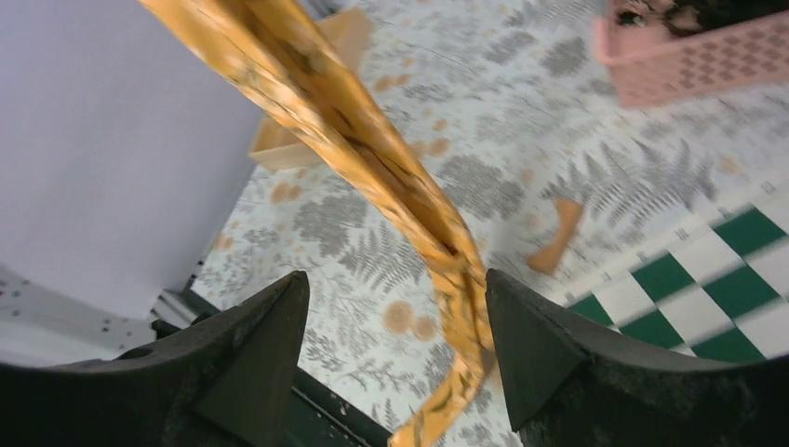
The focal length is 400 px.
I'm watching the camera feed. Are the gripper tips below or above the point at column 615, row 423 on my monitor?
above

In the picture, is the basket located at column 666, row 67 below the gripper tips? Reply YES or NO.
NO

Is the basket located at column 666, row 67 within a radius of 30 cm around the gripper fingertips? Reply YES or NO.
NO

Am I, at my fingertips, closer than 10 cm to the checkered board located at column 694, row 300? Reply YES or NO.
NO

